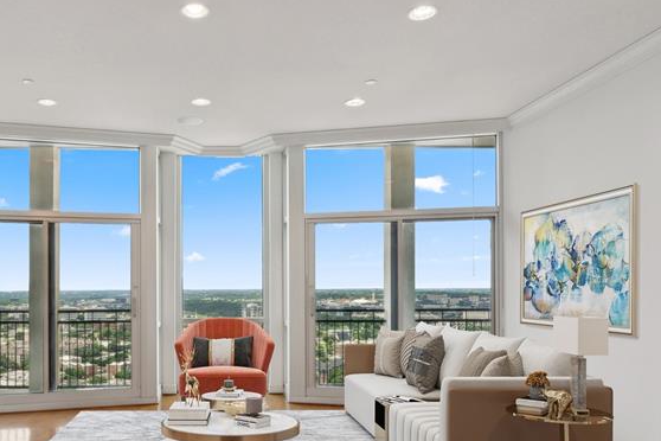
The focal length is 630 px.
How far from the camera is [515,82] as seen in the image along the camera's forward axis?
5539 millimetres

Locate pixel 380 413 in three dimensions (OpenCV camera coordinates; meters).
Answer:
(0.37, 1.47, 4.78)

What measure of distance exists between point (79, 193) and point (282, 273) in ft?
8.09

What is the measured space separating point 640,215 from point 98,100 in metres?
4.31

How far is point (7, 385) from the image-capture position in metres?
5.94

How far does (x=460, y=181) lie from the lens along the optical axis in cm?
687

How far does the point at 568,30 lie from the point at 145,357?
4.79m

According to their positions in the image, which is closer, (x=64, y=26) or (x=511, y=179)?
(x=64, y=26)

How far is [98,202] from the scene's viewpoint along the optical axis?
21.5ft

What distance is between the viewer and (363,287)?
6.95 metres

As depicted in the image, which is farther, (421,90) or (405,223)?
(405,223)

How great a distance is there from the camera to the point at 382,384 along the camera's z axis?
5409mm

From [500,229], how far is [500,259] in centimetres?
30

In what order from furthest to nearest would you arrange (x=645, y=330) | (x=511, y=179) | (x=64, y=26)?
(x=511, y=179), (x=645, y=330), (x=64, y=26)

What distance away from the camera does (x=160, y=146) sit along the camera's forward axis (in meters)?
6.79

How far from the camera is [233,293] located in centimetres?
739

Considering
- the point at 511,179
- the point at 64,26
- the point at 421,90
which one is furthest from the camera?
the point at 511,179

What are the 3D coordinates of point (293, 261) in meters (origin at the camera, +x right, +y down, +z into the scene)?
(-0.43, 0.46, 6.92)

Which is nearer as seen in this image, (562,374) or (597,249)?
(562,374)

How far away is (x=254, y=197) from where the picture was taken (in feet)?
24.8

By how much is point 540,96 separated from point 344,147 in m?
2.01

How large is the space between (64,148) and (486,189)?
4.41 metres

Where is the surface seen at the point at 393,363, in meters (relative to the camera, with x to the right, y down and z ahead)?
(0.56, 1.31, 5.81)
